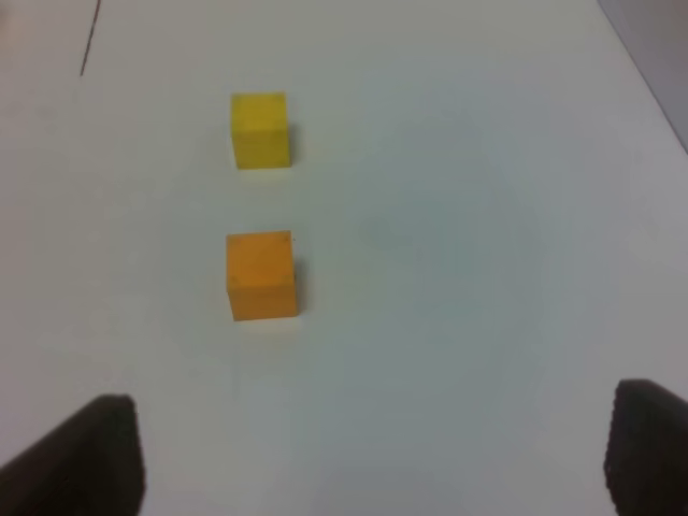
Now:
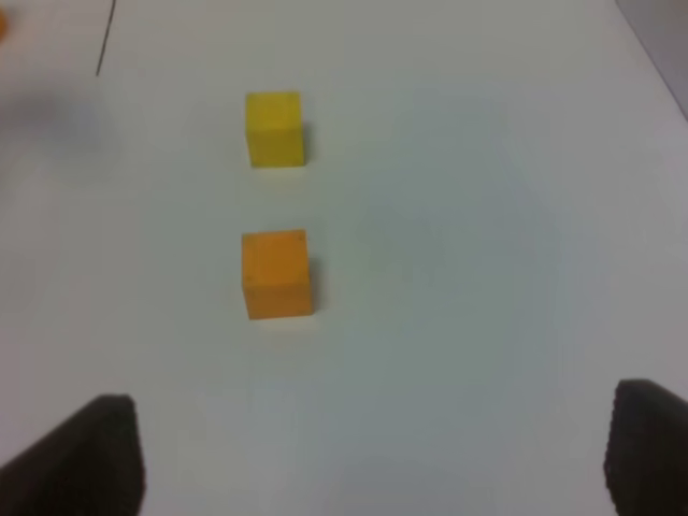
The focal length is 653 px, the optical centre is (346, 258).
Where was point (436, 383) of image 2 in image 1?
[422, 383]
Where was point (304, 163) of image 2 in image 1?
[290, 165]
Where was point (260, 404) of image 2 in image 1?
[245, 406]
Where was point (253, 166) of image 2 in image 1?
[238, 167]
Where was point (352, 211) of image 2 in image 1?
[337, 212]
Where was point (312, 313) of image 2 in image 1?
[297, 314]
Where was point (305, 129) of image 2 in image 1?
[291, 130]
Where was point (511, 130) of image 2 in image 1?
[495, 131]
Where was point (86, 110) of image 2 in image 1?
[69, 111]
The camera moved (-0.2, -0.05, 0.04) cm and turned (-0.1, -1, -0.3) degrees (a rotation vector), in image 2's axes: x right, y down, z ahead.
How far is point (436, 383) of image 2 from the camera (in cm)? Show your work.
Same point in image 1: (422, 383)
Lens distortion: small
Corrected for the turn = (422, 383) rotated by (0.1, 1, 0.3) degrees = (433, 383)
Disparity in x = 433 - 436 = -3 px, too small to triangulate
Estimated depth ≈ 39.0 cm
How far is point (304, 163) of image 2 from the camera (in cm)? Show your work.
Same point in image 1: (290, 165)
Lens distortion: small
Corrected for the turn = (290, 165) rotated by (0.1, 1, 0.3) degrees = (302, 164)
Disparity in x = 302 - 304 = -2 px, too small to triangulate
Estimated depth ≈ 50.3 cm
